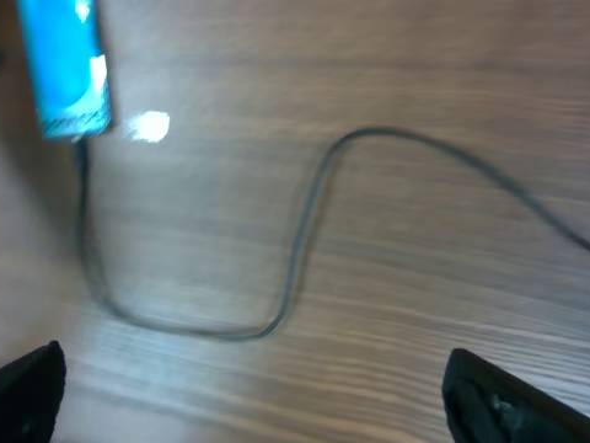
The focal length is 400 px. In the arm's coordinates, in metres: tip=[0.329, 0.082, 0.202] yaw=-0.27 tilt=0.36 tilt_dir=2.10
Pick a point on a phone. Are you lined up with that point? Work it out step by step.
Phone: at (68, 69)
Going straight down, the gripper lands at: (331, 218)
Error right in the picture ≈ -0.219 m
Error up in the picture ≈ 0.116 m
Picture right, in the arm's axes = (cos(yaw), sin(yaw)) = (cos(-0.27), sin(-0.27)) = (0.964, -0.267)
Picture up, in the arm's axes = (-sin(yaw), cos(yaw)) = (0.267, 0.964)
Move = error right × picture right + error up × picture up = -0.219 × (0.964, -0.267) + 0.116 × (0.267, 0.964) = (-0.180, 0.170) m
Goal = tip + move = (0.329, 0.082) + (-0.180, 0.170) = (0.149, 0.252) m
Distance to move = √((-0.180)² + 0.170²) = 0.248 m
Lined up (within 0.02 m)? 0.248 ≥ 0.02, so no
